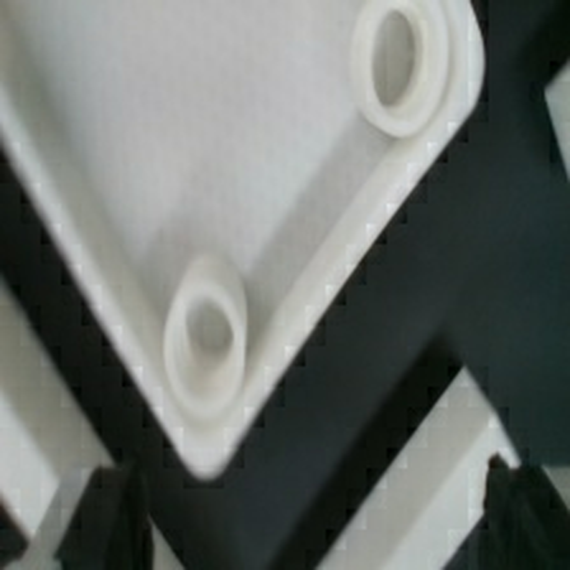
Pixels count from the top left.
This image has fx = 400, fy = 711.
Estimate depth: the spot at (x=454, y=171). Give it in millimeters. Leave out the unit. -> 191
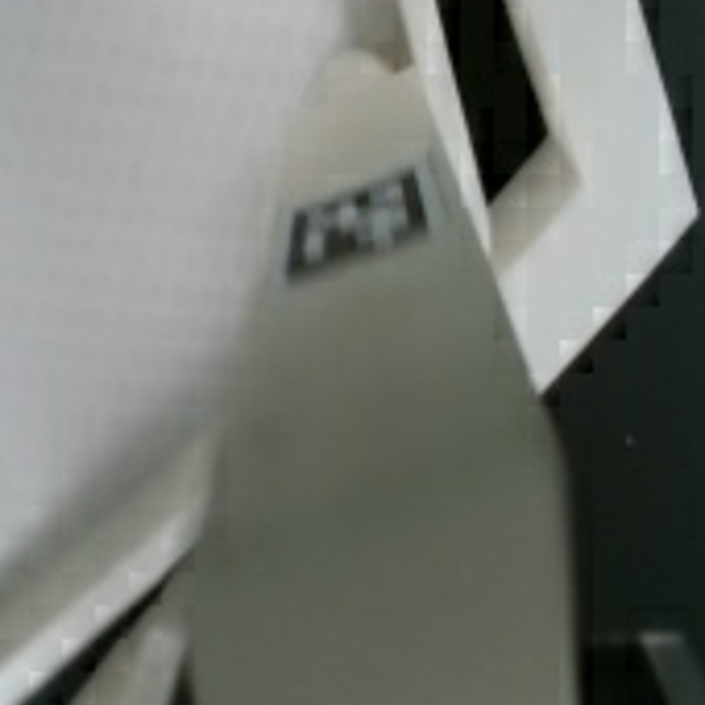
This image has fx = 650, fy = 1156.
Estimate depth: the spot at (x=673, y=615). Give it in millimeters. Leave out the unit. -> 208
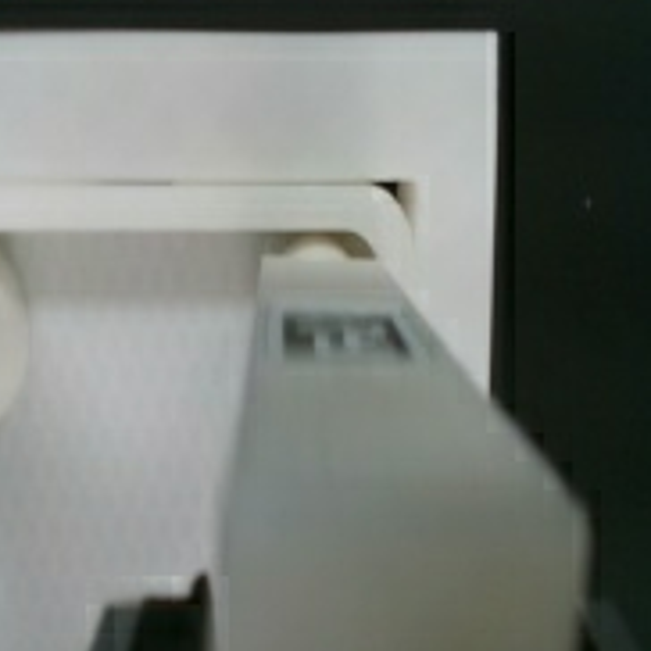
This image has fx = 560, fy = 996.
Estimate depth: the spot at (x=187, y=491). Give it in millimeters. Leave out the unit. -> 178
